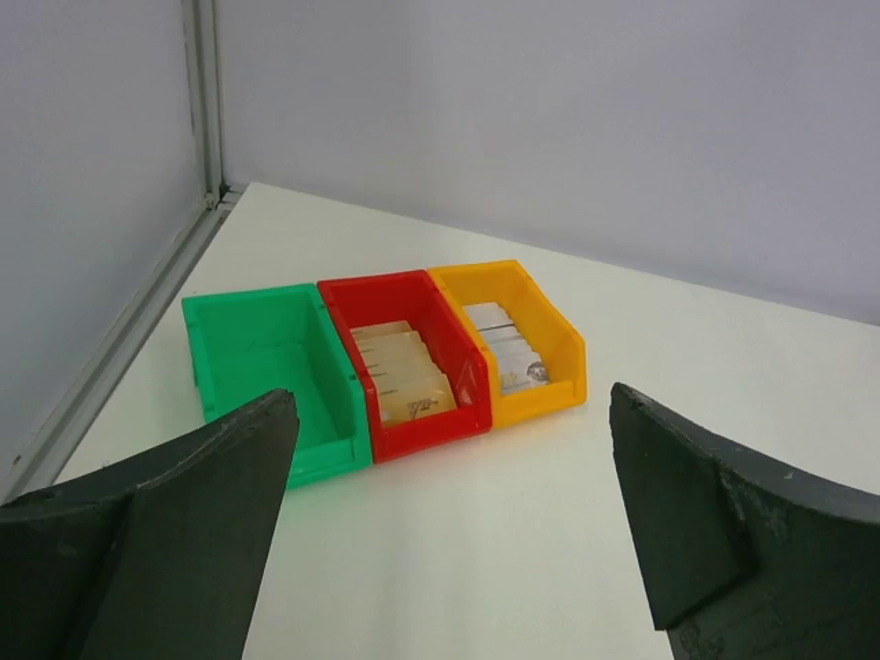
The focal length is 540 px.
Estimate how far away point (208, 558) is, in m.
0.096
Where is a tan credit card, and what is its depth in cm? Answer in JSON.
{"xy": [399, 326], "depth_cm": 58.8}
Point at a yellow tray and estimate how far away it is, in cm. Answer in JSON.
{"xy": [502, 282], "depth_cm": 63.0}
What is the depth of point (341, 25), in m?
0.631
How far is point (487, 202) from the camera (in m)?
0.781
